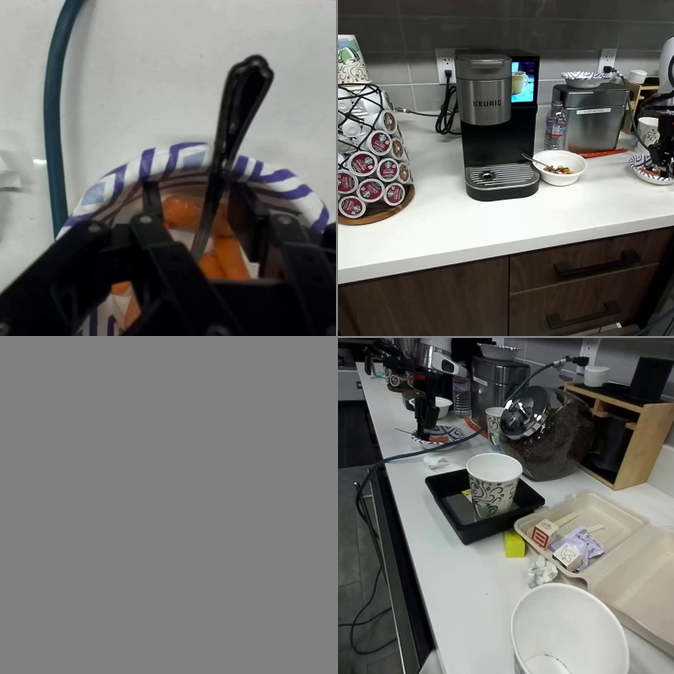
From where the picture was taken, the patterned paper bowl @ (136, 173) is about 16 cm away.
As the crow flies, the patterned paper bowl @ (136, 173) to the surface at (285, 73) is 10 cm.
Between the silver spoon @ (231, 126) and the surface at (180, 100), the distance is 6 cm.
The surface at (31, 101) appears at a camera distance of 19 cm.
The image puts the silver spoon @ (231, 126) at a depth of 14 cm.
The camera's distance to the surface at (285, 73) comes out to 19 cm.
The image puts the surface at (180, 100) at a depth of 19 cm.
